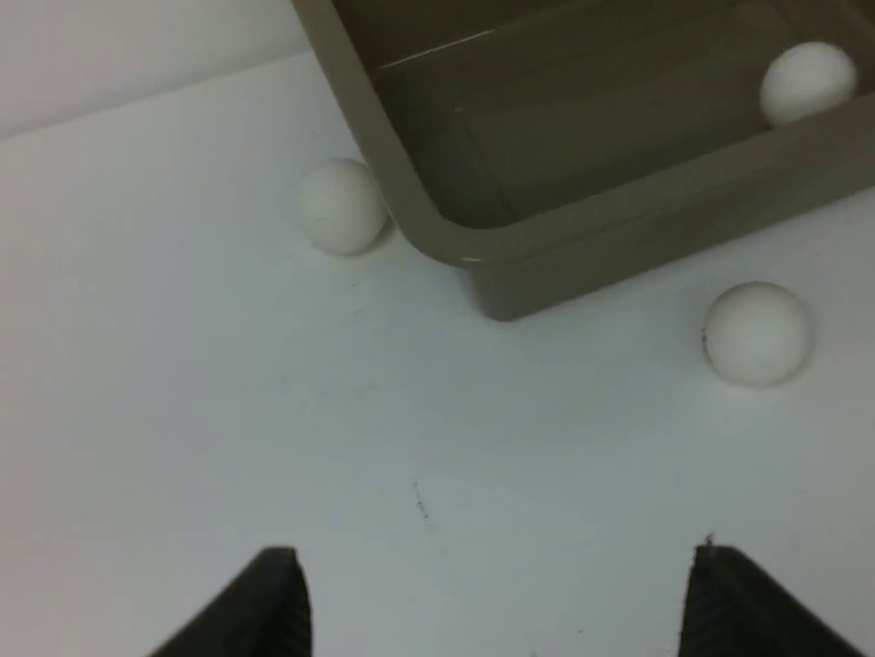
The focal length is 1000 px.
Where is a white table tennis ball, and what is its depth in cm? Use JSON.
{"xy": [758, 339], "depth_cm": 38.8}
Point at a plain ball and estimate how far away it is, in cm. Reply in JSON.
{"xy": [812, 78], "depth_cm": 43.3}
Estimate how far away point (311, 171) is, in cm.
43.7
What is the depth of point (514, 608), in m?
0.361
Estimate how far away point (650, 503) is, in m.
0.381
